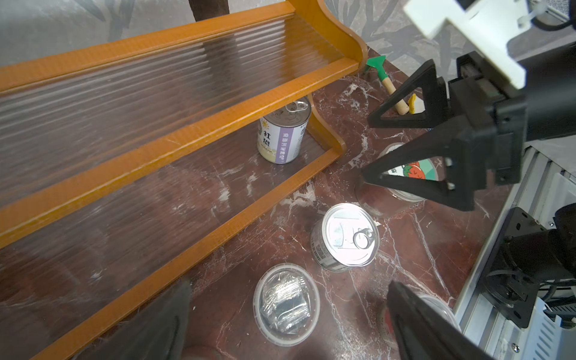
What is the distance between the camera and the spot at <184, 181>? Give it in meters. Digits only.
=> 0.312
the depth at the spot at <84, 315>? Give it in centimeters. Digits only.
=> 22.5
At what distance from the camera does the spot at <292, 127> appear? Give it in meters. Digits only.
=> 0.264
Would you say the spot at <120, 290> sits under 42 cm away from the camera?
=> yes
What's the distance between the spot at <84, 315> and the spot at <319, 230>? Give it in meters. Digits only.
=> 0.282
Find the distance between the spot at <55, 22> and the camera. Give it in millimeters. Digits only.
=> 352
